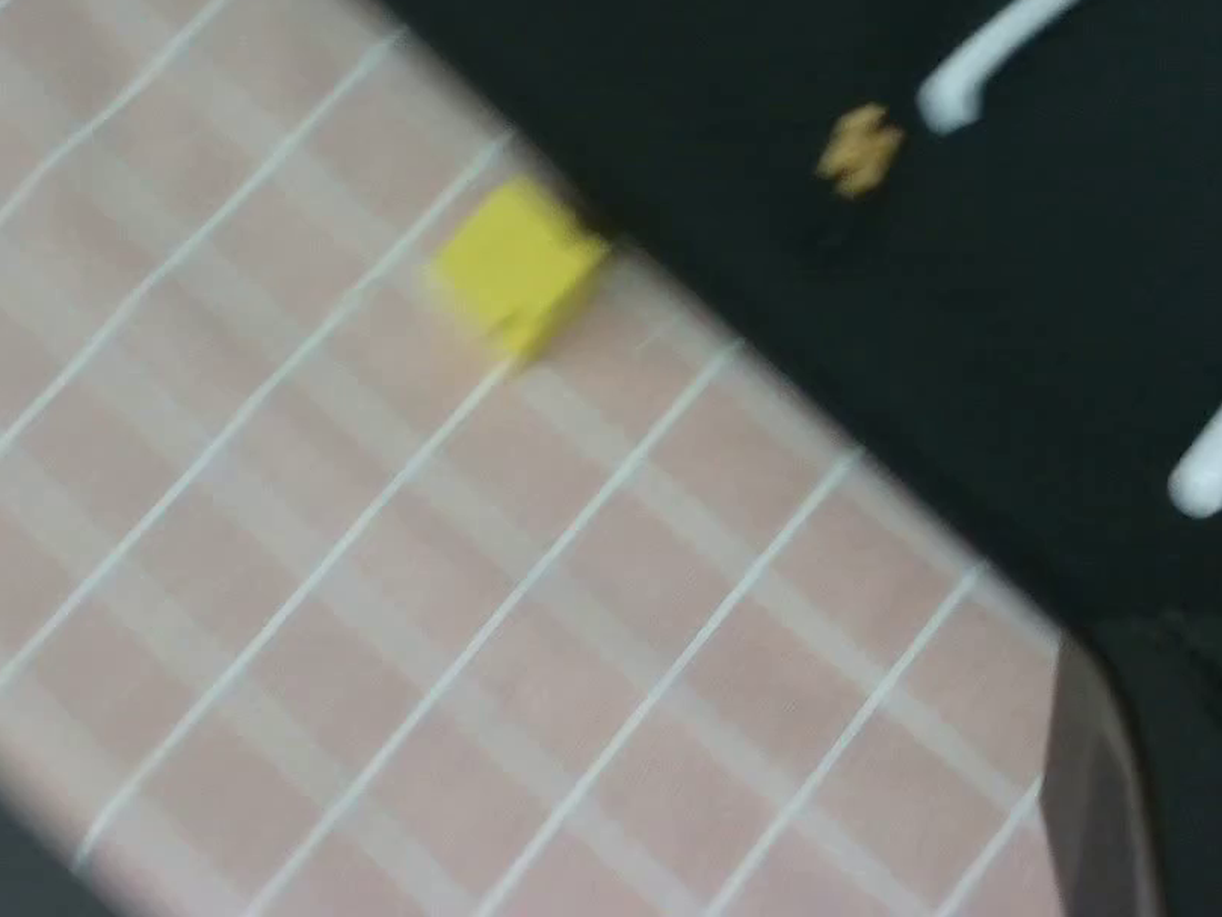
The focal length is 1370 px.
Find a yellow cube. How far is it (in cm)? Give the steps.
Location: (518, 269)
Edges: (462, 327), (575, 211)
Size in pixels = √((575 - 462)² + (327 - 211)²) = 162 px
Actual size ≈ 4.8 cm
Depth = focal length · actual size / size in pixels = 1370 · 4.8 / 162 = 40.6 cm
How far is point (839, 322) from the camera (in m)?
0.402
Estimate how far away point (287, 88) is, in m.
0.421
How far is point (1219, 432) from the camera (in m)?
0.392
